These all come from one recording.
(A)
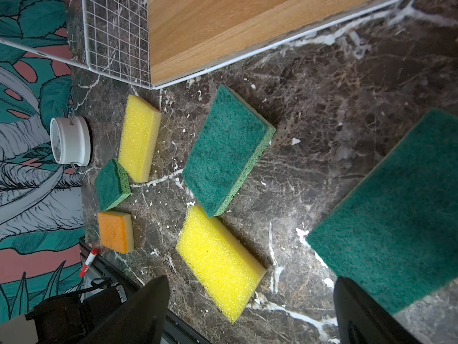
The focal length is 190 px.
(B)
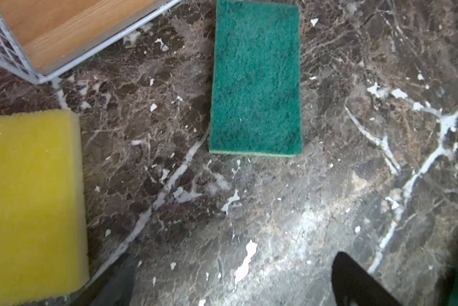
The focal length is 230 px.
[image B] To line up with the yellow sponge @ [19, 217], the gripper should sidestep left.
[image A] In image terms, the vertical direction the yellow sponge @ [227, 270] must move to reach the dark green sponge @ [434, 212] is up.
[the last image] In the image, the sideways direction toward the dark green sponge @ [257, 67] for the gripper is right.
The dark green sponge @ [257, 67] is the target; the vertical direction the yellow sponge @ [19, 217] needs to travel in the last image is up.
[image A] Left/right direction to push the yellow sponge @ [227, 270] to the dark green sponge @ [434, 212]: right.
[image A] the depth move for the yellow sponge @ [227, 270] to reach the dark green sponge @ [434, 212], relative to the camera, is closer
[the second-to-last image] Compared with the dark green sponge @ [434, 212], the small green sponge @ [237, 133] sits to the left in the photo.
